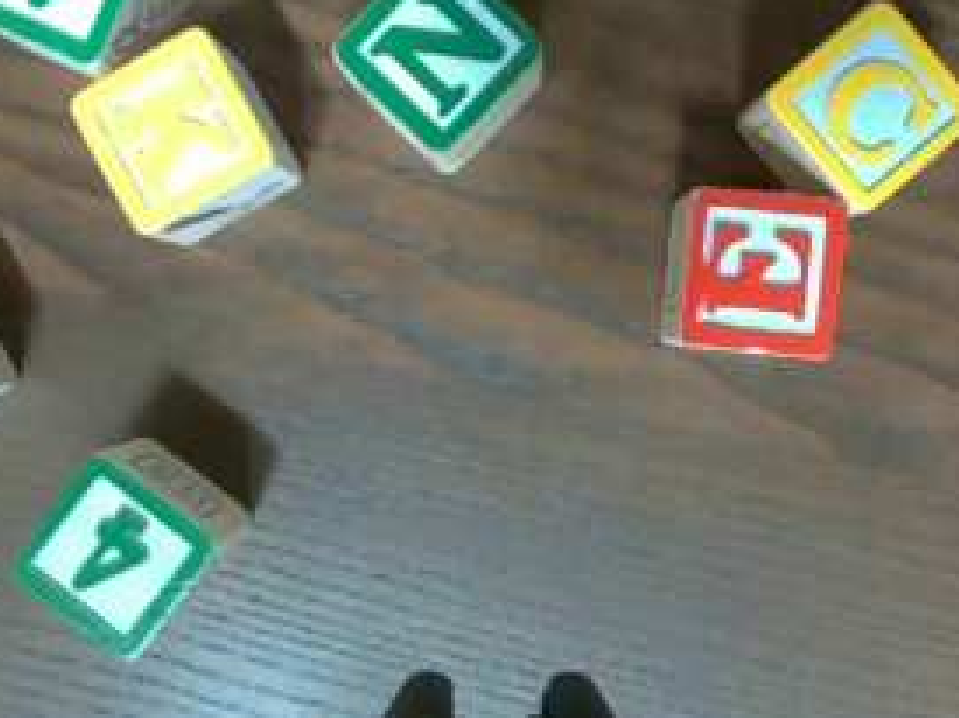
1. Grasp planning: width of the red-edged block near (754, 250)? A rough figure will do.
~3 centimeters
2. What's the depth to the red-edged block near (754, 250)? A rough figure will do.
~21 centimeters
